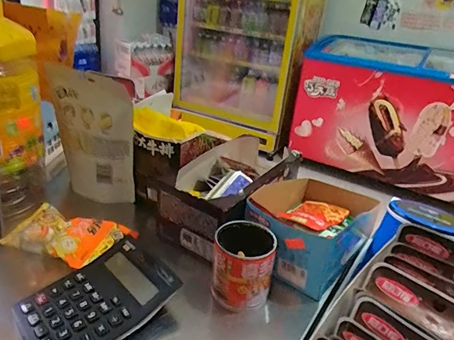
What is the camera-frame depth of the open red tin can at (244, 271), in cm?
41.5
